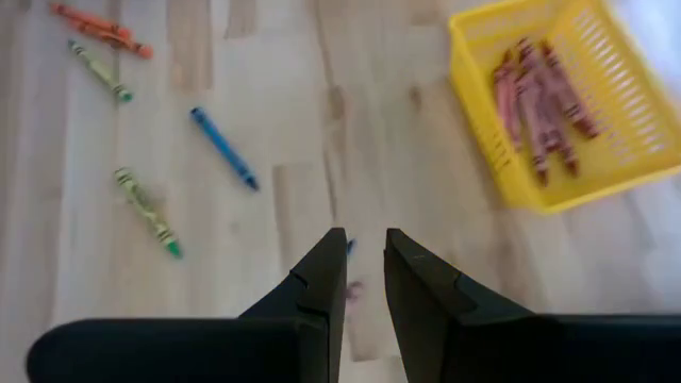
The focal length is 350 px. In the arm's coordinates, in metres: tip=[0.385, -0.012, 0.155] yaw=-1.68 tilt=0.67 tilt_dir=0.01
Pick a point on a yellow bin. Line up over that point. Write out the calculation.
Yellow bin: pixel (576, 96)
Going straight down, the gripper lands at: (371, 277)
Error right in the picture ≈ 0.167 m
Error up in the picture ≈ 0.140 m
Picture right, in the arm's axes = (cos(yaw), sin(yaw)) = (cos(-1.68), sin(-1.68)) = (-0.109, -0.994)
Picture up, in the arm's axes = (-sin(yaw), cos(yaw)) = (0.994, -0.109)
Move = error right × picture right + error up × picture up = 0.167 × (-0.109, -0.994) + 0.140 × (0.994, -0.109) = (0.121, -0.181) m
Target = tip + move = (0.385, -0.012) + (0.121, -0.181) = (0.506, -0.193) m
Length of the move = √(0.121² + (-0.181)²) = 0.218 m
Lined up before the move (within 0.02 m)? 0.218 ≥ 0.02, so no
